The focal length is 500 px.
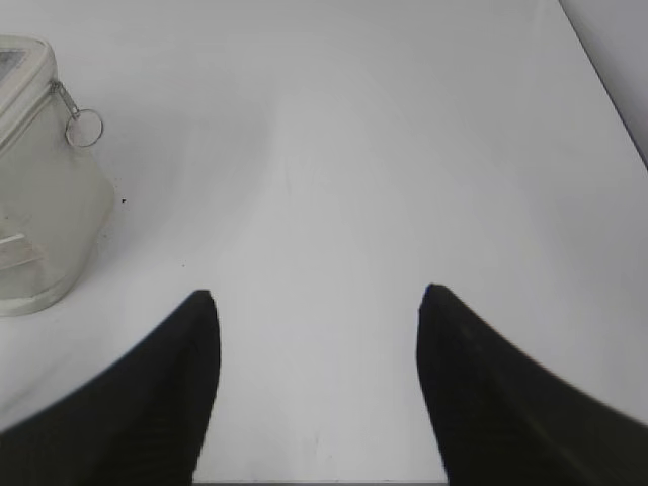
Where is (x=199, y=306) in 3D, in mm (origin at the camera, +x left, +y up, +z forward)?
(27, -17, 107)

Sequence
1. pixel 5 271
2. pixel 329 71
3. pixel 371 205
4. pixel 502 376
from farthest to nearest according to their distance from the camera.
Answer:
pixel 329 71 > pixel 371 205 > pixel 5 271 > pixel 502 376

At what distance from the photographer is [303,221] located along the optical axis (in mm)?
403

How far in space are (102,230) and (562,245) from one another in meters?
0.362

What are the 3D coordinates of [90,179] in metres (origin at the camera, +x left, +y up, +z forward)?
(0.181, 0.035, 0.384)

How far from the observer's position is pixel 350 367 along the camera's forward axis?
1.083 feet

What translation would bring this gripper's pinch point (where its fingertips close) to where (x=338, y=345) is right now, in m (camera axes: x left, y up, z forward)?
(-0.010, -0.057, 0.218)

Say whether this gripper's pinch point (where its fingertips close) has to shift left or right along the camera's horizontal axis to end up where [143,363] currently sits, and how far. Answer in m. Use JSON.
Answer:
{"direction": "left", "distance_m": 0.030}

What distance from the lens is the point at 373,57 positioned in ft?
1.748

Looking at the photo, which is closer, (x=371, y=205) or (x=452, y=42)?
(x=371, y=205)

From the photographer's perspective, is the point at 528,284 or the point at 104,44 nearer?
the point at 528,284

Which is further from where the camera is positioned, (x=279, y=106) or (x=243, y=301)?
(x=279, y=106)

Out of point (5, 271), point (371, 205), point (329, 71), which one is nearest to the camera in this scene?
point (5, 271)

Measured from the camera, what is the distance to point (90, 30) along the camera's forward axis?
56.2 cm

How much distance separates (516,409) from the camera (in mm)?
71

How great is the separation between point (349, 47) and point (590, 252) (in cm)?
32.2

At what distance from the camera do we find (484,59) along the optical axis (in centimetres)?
52.9

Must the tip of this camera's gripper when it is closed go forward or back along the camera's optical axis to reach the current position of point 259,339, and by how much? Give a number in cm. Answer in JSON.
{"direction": "forward", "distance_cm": 22.1}

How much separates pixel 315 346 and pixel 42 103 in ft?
0.764

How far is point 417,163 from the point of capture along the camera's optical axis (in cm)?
44.1

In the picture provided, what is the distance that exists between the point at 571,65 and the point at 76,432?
1.877 feet

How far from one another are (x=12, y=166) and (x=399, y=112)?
0.324 meters

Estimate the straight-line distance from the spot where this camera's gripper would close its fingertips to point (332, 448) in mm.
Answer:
210

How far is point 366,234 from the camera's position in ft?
1.297

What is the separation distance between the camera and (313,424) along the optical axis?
12.14 inches

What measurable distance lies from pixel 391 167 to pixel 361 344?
0.553 ft

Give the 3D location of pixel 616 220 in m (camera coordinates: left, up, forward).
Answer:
(-0.232, 0.004, 0.402)
